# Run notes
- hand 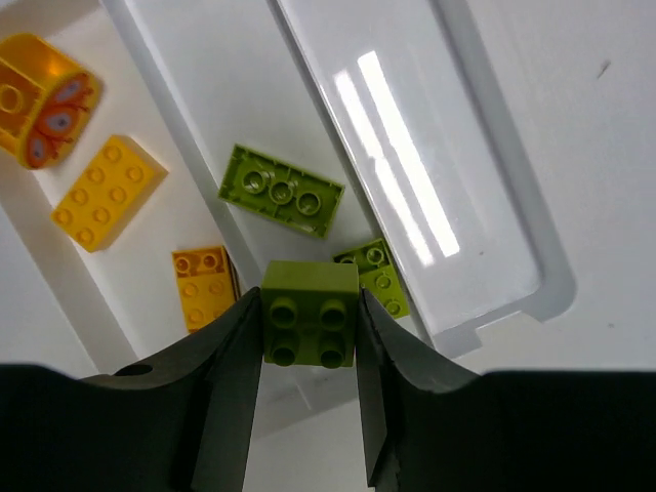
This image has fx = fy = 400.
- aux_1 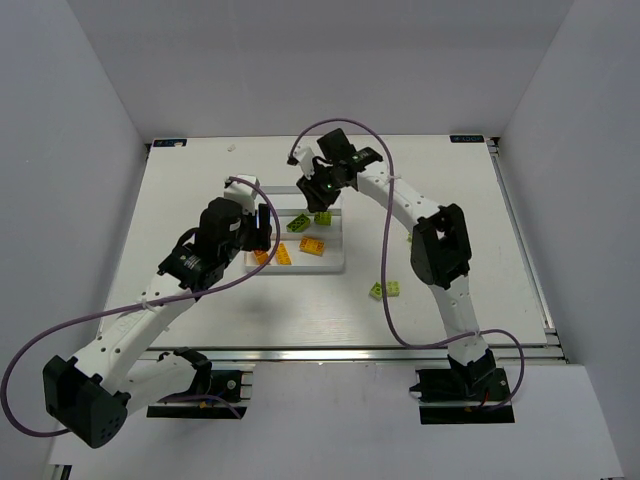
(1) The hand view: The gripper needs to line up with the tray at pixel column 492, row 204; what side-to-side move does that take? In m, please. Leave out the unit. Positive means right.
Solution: 0.102
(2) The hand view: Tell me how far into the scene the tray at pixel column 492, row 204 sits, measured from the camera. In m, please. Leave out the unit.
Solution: 0.234
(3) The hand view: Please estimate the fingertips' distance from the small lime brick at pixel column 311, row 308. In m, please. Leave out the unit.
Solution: 0.017
